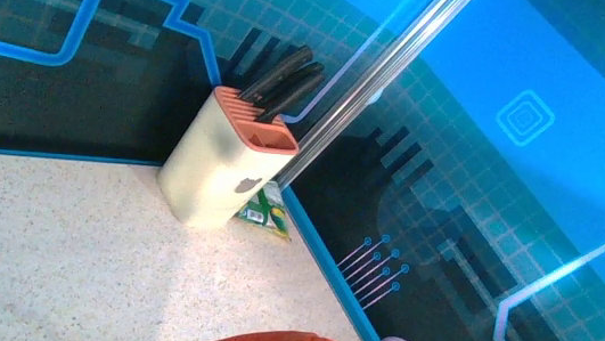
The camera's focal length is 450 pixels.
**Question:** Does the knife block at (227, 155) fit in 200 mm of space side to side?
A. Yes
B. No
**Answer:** A. Yes

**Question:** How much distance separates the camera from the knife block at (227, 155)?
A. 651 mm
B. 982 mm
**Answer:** A. 651 mm

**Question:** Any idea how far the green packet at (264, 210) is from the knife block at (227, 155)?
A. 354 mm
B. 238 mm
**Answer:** B. 238 mm

